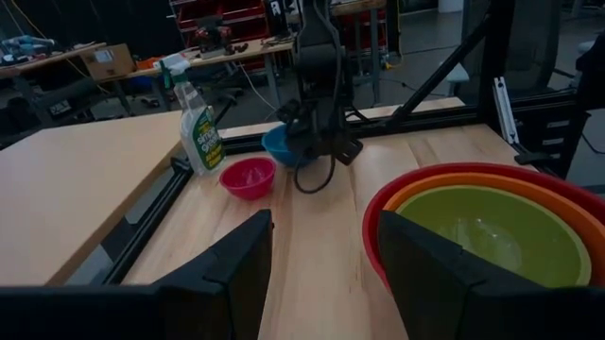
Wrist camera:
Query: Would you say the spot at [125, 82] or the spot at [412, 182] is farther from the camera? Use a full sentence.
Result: Checking the spot at [125, 82] against the spot at [412, 182], the farther from the camera turns out to be the spot at [125, 82].
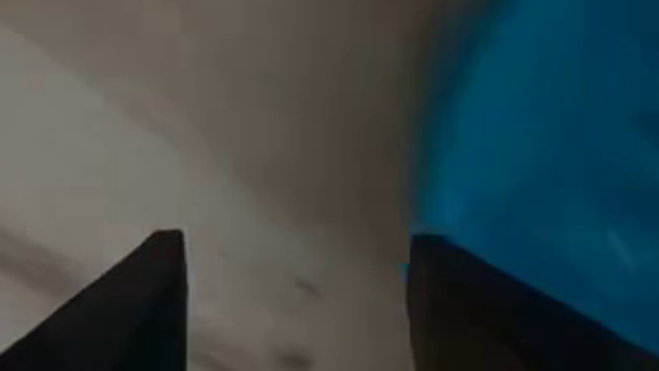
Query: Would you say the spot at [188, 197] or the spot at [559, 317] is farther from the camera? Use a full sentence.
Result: Checking the spot at [188, 197] against the spot at [559, 317], the farther from the camera turns out to be the spot at [188, 197].
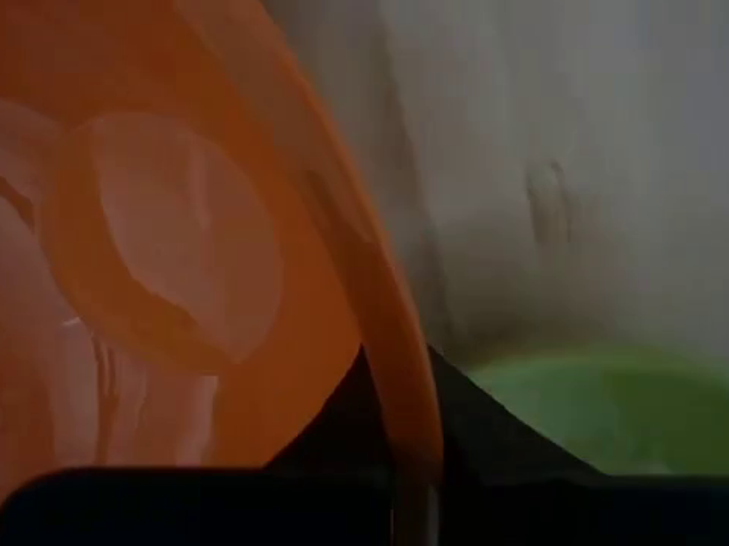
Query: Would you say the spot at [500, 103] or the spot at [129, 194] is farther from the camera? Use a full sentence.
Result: Checking the spot at [500, 103] against the spot at [129, 194], the farther from the camera turns out to be the spot at [500, 103].
